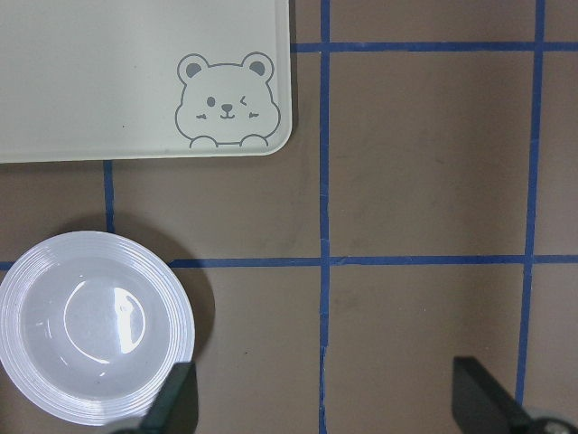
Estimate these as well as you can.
How far away does point (321, 316) sit from the point where this was shot? Answer in inches.

approximately 19.4 in

is point (0, 236) closer than 40 in to the camera

yes

Along the viewing direction, how far away is point (444, 226)? Answer in inches.

approximately 18.9 in

need distance point (146, 372) to point (444, 226)
Answer in inches.

approximately 15.0 in

